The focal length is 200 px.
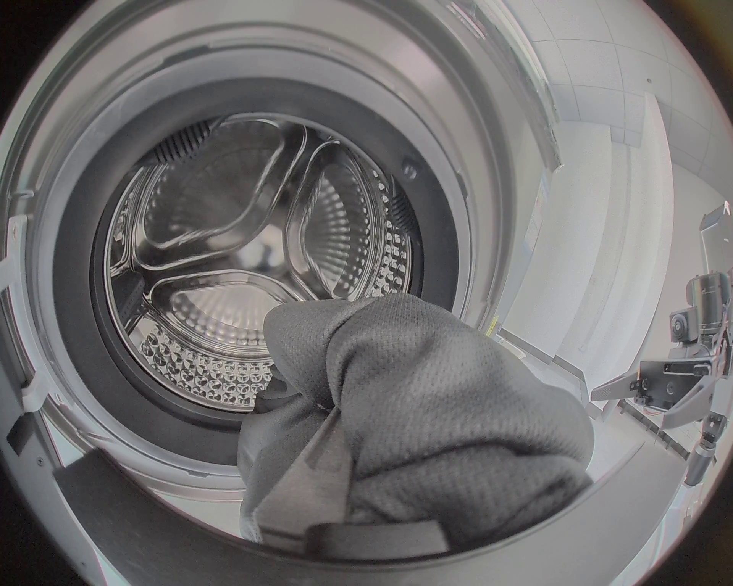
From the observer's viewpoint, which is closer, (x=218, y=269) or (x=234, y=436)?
(x=234, y=436)

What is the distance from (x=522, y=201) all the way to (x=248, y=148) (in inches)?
15.89

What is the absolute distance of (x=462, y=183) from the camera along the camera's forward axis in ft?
0.407

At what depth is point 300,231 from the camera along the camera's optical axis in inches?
14.04

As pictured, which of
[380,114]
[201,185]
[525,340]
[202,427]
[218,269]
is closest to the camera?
[380,114]

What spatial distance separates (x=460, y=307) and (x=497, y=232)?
3.31 inches

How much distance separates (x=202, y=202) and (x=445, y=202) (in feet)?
1.171

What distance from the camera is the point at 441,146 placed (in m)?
0.103

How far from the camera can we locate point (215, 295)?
325 mm

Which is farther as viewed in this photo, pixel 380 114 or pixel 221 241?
pixel 221 241

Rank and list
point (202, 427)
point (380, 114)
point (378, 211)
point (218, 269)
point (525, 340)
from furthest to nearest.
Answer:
point (525, 340) → point (378, 211) → point (218, 269) → point (202, 427) → point (380, 114)

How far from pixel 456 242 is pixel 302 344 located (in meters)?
0.129

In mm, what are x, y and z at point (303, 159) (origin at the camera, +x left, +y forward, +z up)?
(113, 310, 242)

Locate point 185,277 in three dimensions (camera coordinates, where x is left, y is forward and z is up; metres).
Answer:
(0.330, 0.285, 0.027)

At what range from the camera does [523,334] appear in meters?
1.769

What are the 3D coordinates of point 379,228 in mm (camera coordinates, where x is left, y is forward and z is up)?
(-31, 430, 143)

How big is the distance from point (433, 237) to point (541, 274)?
2.264 meters

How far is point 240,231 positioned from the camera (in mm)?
297

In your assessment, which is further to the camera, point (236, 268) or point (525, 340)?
point (525, 340)

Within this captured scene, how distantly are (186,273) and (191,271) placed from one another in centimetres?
1.1

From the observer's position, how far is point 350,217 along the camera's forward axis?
16.76 inches

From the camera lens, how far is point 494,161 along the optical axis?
130 mm

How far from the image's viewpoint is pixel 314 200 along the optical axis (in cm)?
35.6
